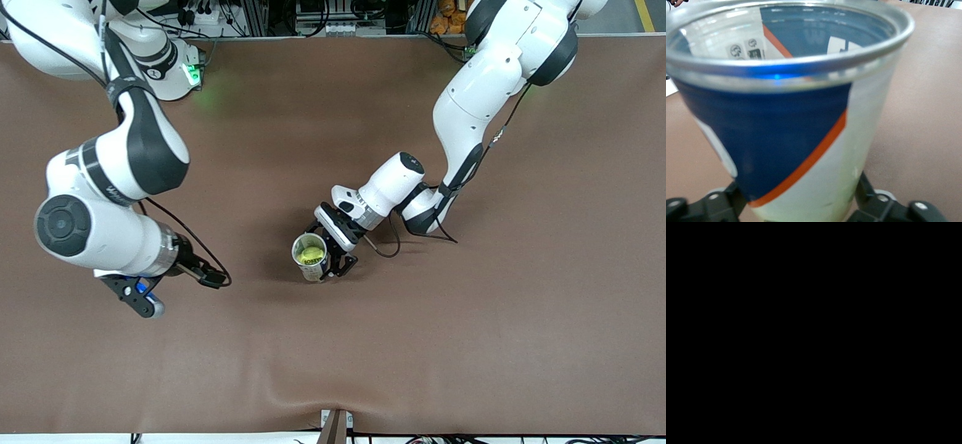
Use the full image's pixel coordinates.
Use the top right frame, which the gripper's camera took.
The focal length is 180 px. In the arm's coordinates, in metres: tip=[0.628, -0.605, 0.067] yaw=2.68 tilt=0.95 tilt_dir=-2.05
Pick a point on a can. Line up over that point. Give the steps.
Can: pixel (786, 130)
Going straight down, the gripper lands at: (804, 180)
Offset right in the image ~ -0.005 m
Offset up in the image ~ -0.016 m (as if seen from straight overhead; perspective puts the point's pixel above the landing spot)
Image right, in the arm's axes = (cos(yaw), sin(yaw)) = (cos(2.68), sin(2.68)) = (-0.895, 0.445)
Image up, in the arm's axes = (-sin(yaw), cos(yaw)) = (-0.445, -0.895)
Move = offset right * image right + offset up * image up = -0.005 * (-0.895, 0.445) + (-0.016) * (-0.445, -0.895) = (0.012, 0.012) m
Target = tip + move = (0.628, -0.605) + (0.012, 0.012) = (0.640, -0.593) m
Distance to move = sqrt(0.012**2 + 0.012**2) = 0.017 m
Lined up before moving (within 0.02 m)? 0.017 < 0.02, so yes
